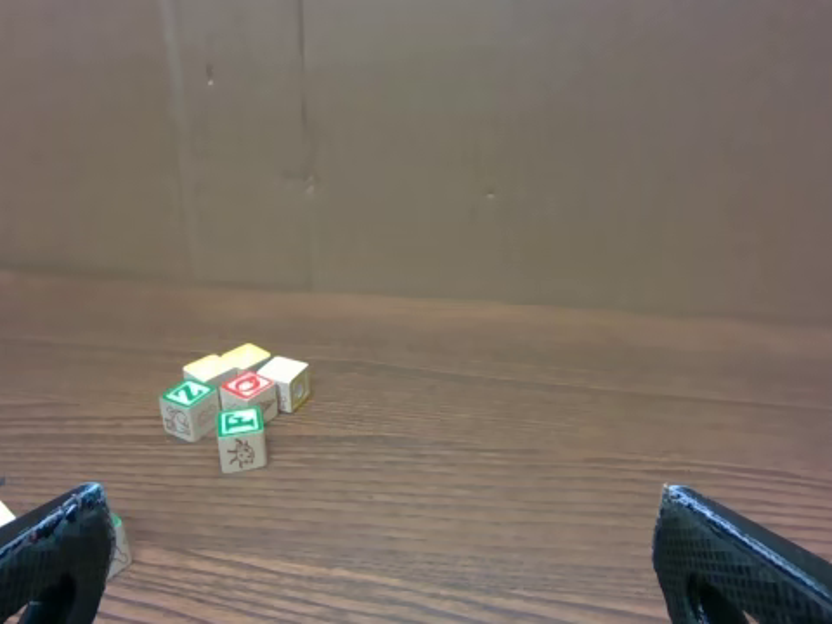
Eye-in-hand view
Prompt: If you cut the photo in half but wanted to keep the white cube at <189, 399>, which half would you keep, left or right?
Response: Left.

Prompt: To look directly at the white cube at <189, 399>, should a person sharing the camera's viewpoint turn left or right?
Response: Left.

